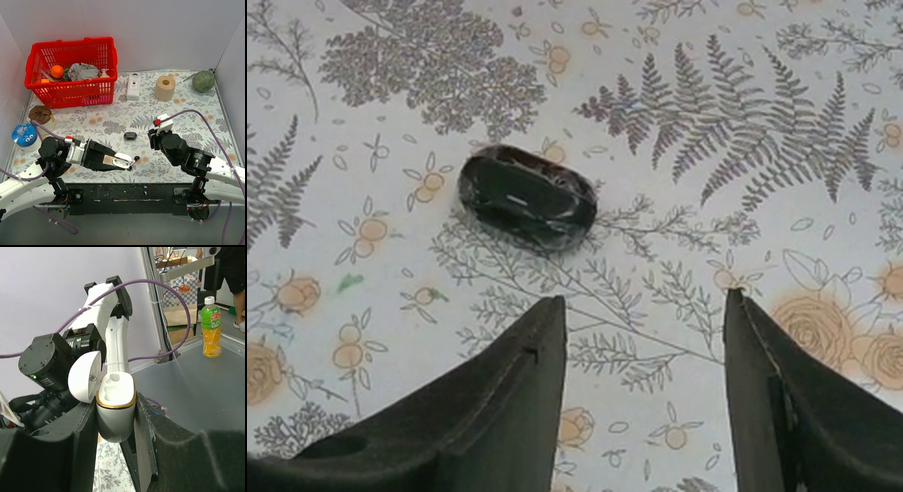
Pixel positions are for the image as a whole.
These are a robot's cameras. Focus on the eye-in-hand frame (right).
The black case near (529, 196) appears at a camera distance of 33.0 centimetres.
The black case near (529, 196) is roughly 3.9 centimetres across.
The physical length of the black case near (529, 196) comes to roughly 6.4 centimetres.
